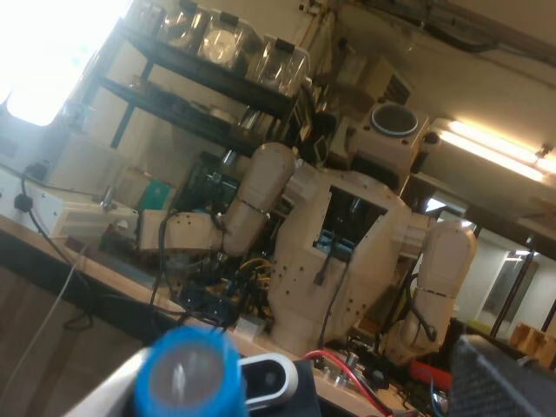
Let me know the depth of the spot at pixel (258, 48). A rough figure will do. 306 centimetres
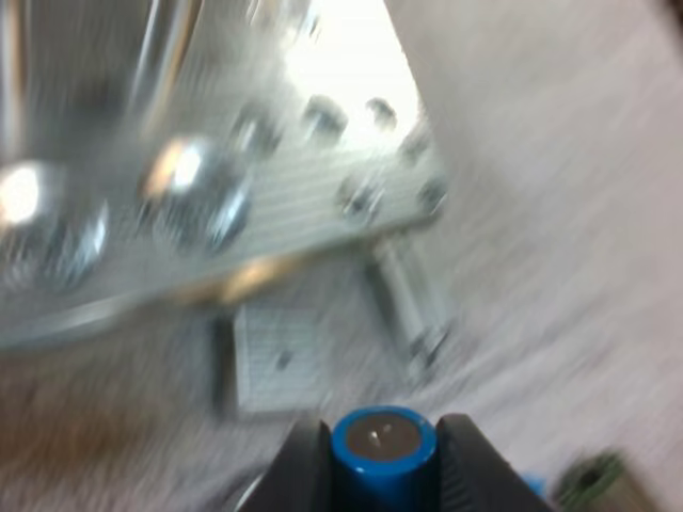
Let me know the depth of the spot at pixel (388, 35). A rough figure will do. 29 centimetres
